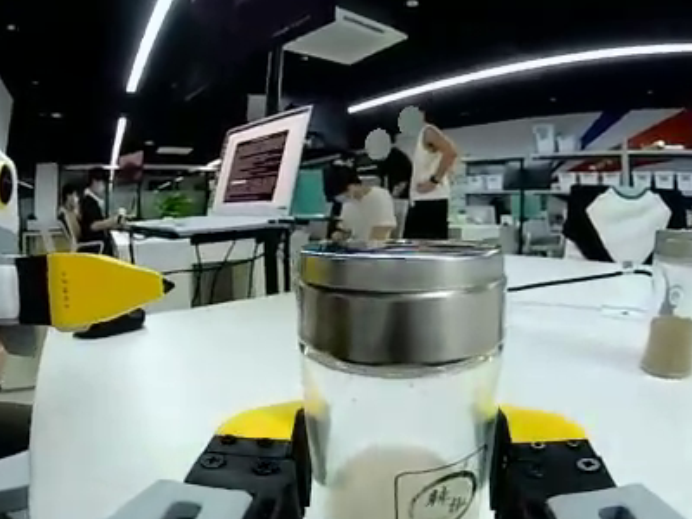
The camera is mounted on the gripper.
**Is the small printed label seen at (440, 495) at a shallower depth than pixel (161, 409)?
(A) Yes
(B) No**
(A)

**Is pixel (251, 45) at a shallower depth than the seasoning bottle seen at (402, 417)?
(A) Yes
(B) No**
(B)

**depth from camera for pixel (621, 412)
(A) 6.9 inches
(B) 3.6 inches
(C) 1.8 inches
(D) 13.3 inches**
(A)

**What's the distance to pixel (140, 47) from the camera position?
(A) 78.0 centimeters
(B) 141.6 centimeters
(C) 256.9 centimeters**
(C)

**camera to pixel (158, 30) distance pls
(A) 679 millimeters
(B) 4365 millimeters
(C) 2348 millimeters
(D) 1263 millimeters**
(C)

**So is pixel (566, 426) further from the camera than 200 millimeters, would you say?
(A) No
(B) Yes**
(A)

